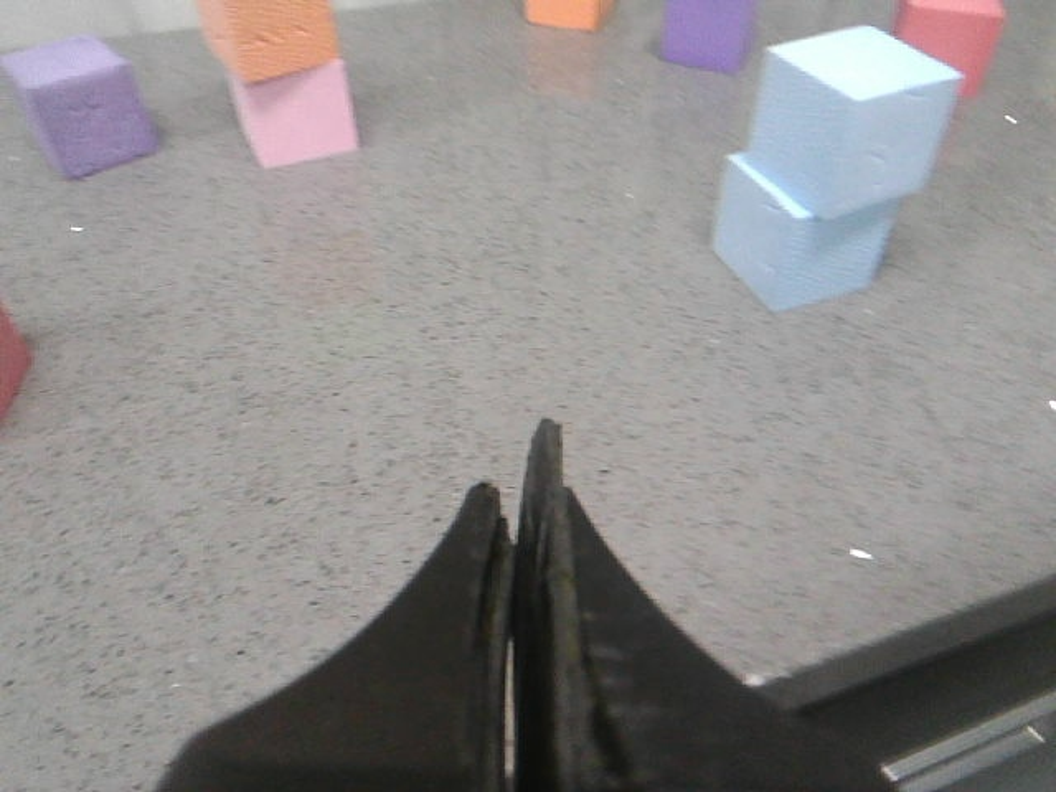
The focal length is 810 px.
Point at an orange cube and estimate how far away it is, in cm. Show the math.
Position in the image: (266, 40)
Endpoints: (207, 41), (337, 41)
Apparent span = 337 − 207 = 130 px
True span ≈ 7.8 cm
Depth = focal length × true span / apparent span = 810 × 7.8 / 130 = 48.6 cm
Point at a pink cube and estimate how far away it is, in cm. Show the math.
Position in the image: (294, 116)
Endpoints: (241, 123), (350, 104)
Apparent span = √((350 − 241)² + (123 − 104)²) = 111 px
True span ≈ 6.9 cm
Depth = focal length × true span / apparent span = 810 × 6.9 / 111 = 50.4 cm
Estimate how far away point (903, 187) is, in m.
0.385
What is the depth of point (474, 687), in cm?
6.7
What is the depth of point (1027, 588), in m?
0.304
